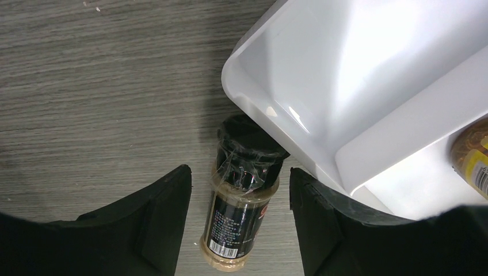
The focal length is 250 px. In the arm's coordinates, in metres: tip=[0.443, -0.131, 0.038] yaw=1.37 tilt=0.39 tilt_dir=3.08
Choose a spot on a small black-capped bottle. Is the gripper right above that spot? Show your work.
Small black-capped bottle: at (244, 198)
Going straight down, the gripper lands at: (239, 169)
Offset right in the image ≈ 0.004 m
Offset up in the image ≈ -0.003 m
Image right, in the arm's axes = (cos(yaw), sin(yaw)) = (cos(1.37), sin(1.37)) = (0.199, 0.980)
Image up, in the arm's axes = (-sin(yaw), cos(yaw)) = (-0.980, 0.199)
Move = offset right × image right + offset up × image up = 0.004 × (0.199, 0.980) + (-0.003) × (-0.980, 0.199) = (0.004, 0.003) m
Target = tip + move = (0.443, -0.131) + (0.004, 0.003) = (0.447, -0.128) m
Length of the move = √(0.004² + 0.003²) = 0.005 m
Lined up (within 0.02 m)? 0.005 < 0.02, so yes
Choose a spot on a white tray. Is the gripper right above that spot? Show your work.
White tray: at (254, 92)
Going straight down, the gripper lands at: (239, 169)
Offset right in the image ≈ 0.008 m
Offset up in the image ≈ 0.052 m
Image right, in the arm's axes = (cos(yaw), sin(yaw)) = (cos(1.37), sin(1.37)) = (0.199, 0.980)
Image up, in the arm's axes = (-sin(yaw), cos(yaw)) = (-0.980, 0.199)
Move = offset right × image right + offset up × image up = 0.008 × (0.199, 0.980) + 0.052 × (-0.980, 0.199) = (-0.049, 0.018) m
Target = tip + move = (0.443, -0.131) + (-0.049, 0.018) = (0.394, -0.113) m
Length of the move = √((-0.049)² + 0.018²) = 0.052 m
Lined up (within 0.02 m)? 0.052 ≥ 0.02, so no
